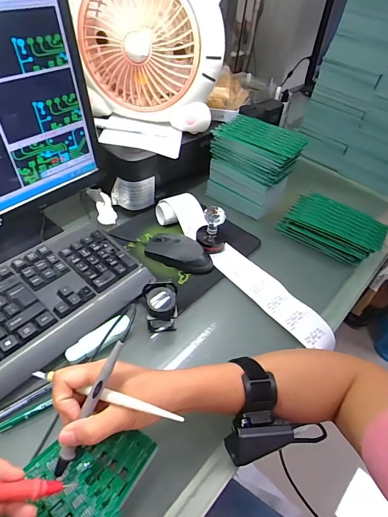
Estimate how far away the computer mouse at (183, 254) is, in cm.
54.6
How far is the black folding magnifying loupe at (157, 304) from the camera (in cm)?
45.3
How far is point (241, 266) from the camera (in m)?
0.514
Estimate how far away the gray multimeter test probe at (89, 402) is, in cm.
29.3
